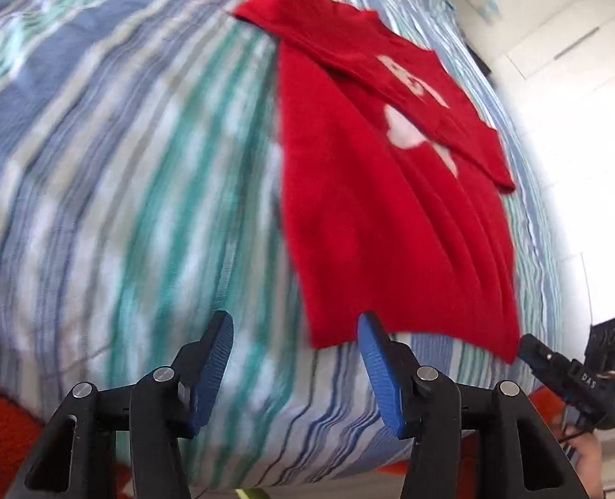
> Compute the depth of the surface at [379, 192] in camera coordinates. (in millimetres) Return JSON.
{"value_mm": 231}
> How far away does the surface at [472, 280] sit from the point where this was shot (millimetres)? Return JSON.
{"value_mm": 265}
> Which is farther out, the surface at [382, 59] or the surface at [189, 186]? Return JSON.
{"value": "surface at [382, 59]"}
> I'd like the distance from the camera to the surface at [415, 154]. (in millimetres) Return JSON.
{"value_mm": 288}
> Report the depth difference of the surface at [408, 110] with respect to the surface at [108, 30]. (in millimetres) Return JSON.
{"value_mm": 173}
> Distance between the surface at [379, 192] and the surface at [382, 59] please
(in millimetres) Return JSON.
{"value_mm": 268}
